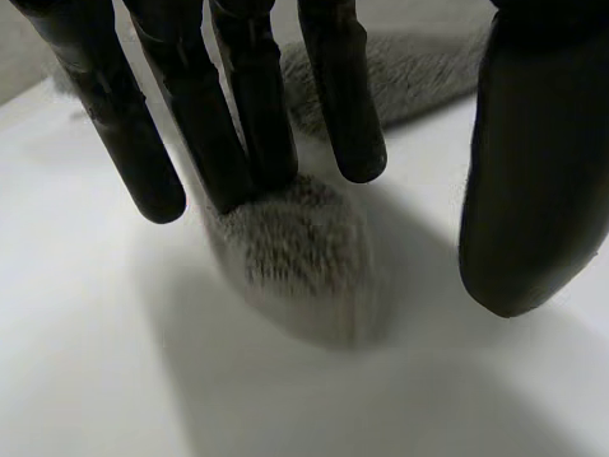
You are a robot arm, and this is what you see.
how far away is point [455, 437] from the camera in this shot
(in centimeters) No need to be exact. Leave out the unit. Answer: 15
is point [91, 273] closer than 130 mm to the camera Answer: no
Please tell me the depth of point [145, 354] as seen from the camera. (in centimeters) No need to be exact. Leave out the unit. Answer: 21
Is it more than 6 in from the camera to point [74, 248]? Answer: yes
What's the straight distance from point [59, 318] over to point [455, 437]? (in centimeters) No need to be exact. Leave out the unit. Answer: 19
